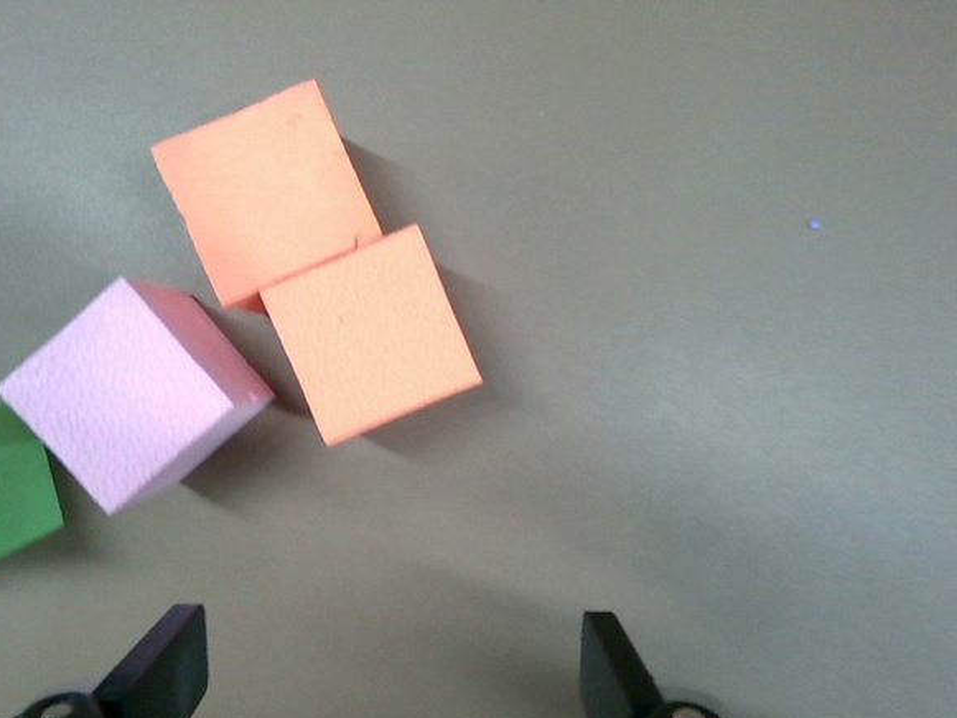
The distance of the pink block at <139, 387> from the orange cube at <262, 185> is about 82 millimetres.
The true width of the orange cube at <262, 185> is 60 millimetres.
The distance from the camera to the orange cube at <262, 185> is 220 millimetres.
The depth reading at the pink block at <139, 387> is 220 millimetres.
